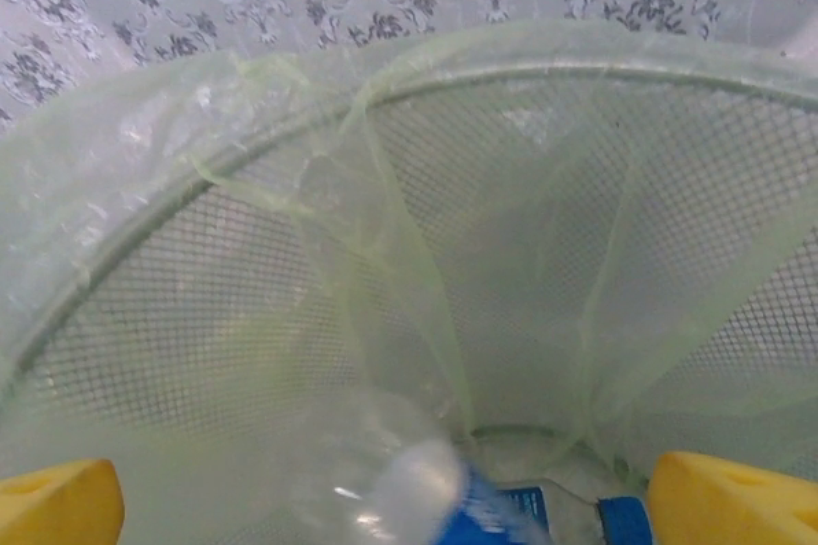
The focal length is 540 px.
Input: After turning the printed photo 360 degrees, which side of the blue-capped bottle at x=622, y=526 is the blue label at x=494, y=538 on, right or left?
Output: left
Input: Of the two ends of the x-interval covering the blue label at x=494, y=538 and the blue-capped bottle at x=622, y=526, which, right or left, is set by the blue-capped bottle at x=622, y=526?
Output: right
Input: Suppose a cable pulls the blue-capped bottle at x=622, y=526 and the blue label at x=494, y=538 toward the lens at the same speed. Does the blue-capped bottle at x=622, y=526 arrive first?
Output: no
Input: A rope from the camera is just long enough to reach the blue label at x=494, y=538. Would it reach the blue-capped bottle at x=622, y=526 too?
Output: no
